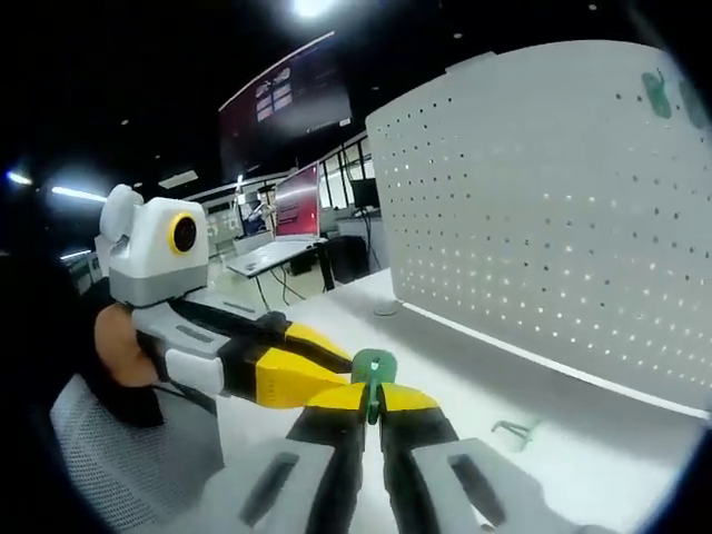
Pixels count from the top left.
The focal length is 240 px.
range to point (x=490, y=302) (cm) = 28.5
depth at point (x=496, y=328) (cm) = 28.4
point (x=175, y=322) ↔ point (x=241, y=264) distance (cm) = 63.9
point (x=259, y=347) vs point (x=388, y=160) nearer = point (x=259, y=347)
point (x=259, y=347) ↔ point (x=498, y=356) distance (cm) = 29.0
point (x=498, y=356) distance from lens (cm) = 26.8
